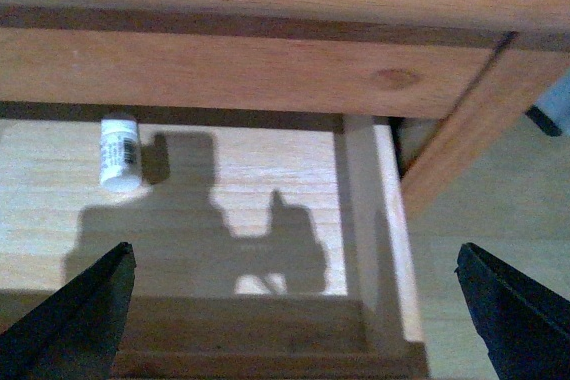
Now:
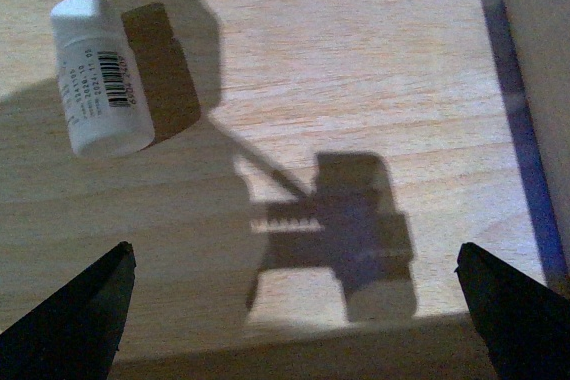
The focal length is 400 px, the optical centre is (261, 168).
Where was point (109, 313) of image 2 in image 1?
on the gripper
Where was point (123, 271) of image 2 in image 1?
on the gripper
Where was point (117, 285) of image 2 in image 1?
on the gripper
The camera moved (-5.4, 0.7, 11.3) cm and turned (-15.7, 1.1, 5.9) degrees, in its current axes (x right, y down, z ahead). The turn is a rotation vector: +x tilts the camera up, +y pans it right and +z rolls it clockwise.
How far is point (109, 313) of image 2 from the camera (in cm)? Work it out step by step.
Same point in image 1: it moves with the camera, so can't triangulate
Depth by eye ≈ 8.7 cm
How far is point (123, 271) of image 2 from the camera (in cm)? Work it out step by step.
Same point in image 1: it moves with the camera, so can't triangulate
Depth by eye ≈ 9.4 cm
